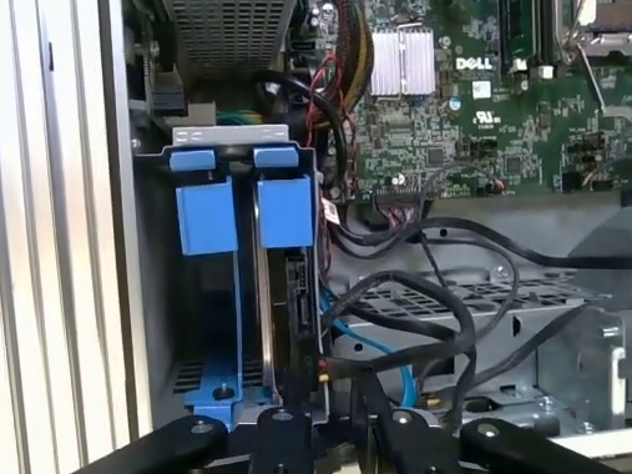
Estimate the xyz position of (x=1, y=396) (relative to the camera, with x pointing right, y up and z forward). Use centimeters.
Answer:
(-20.4, -10.3, 30.8)

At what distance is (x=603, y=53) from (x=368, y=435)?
352 millimetres

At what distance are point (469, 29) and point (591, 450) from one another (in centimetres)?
26.8

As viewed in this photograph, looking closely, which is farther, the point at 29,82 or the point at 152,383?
the point at 29,82

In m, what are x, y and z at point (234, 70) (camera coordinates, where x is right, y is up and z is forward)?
(-0.048, 0.097, 0.286)

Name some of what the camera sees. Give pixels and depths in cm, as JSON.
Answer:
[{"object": "disk", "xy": [283, 215], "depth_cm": 19.0}]

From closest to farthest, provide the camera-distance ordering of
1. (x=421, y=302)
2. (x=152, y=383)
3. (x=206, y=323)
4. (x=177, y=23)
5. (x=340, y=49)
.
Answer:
(x=152, y=383) → (x=177, y=23) → (x=340, y=49) → (x=421, y=302) → (x=206, y=323)

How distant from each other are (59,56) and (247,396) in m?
0.252

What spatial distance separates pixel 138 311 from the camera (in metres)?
0.172

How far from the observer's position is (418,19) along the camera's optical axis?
0.334 meters

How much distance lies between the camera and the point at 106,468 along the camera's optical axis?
8.6 cm

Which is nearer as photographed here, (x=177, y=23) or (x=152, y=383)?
(x=152, y=383)

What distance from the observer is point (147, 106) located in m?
0.190

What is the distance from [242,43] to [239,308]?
0.129m

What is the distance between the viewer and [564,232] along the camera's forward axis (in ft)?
1.249

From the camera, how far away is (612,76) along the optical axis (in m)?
0.367

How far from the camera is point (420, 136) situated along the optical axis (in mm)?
342

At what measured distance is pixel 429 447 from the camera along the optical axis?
0.096 metres
